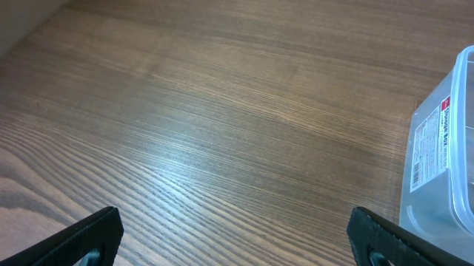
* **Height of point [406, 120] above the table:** 0 mm.
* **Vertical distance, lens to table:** 263 mm.
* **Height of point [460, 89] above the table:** 96 mm.
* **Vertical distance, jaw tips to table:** 164 mm.
